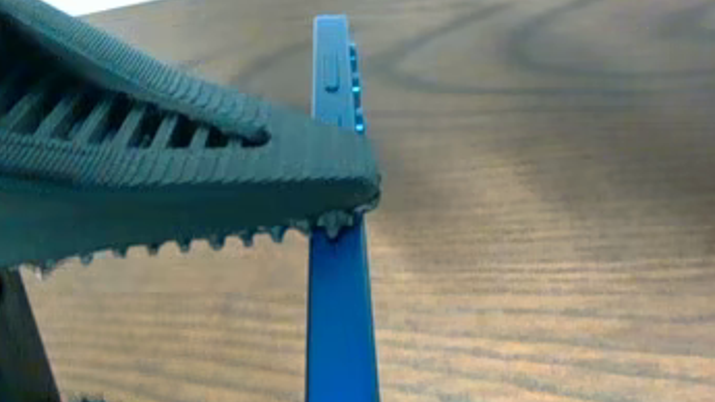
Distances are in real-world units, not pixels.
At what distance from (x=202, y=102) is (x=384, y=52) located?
0.43 meters

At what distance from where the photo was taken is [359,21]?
0.53 m

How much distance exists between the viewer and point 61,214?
0.07m

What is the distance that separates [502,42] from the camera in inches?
19.13

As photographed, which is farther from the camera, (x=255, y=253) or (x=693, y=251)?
(x=255, y=253)

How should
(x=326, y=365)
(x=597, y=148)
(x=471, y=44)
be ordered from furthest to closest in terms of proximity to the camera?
(x=471, y=44) → (x=597, y=148) → (x=326, y=365)

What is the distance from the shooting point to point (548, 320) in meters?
0.40

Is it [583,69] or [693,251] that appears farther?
[583,69]

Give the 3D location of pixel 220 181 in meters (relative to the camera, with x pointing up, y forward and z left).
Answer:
(0.002, 0.079, 0.016)

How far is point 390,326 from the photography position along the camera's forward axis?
42.3cm

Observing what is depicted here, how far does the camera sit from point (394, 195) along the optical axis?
18.06 inches

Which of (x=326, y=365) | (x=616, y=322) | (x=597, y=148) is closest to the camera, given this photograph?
(x=326, y=365)

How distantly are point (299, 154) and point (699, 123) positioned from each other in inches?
16.00

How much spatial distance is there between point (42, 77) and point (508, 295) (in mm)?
352

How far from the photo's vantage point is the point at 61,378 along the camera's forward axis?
0.47 meters

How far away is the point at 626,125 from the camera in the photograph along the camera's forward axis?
43.8 centimetres

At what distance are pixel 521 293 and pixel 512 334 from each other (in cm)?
2.7

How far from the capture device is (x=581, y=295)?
40.2 cm

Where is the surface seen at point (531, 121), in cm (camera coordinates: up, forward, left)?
(5.2, 45.6, -11.5)

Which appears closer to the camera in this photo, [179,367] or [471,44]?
[179,367]

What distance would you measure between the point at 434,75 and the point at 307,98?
93mm

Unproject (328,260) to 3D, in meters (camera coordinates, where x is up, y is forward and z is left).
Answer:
(-0.009, 0.098, 0.004)

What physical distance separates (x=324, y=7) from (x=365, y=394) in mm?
491
